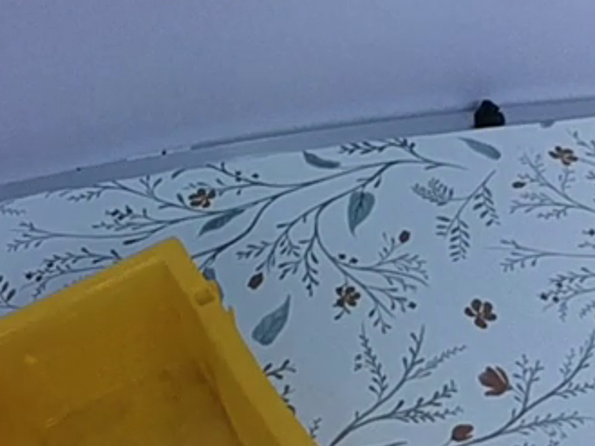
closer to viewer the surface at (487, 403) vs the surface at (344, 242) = The surface at (487, 403).
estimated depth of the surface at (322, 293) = 12.6 in.
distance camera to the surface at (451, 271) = 12.8 in.
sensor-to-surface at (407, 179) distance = 14.7 in.
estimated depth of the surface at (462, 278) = 12.7 in.
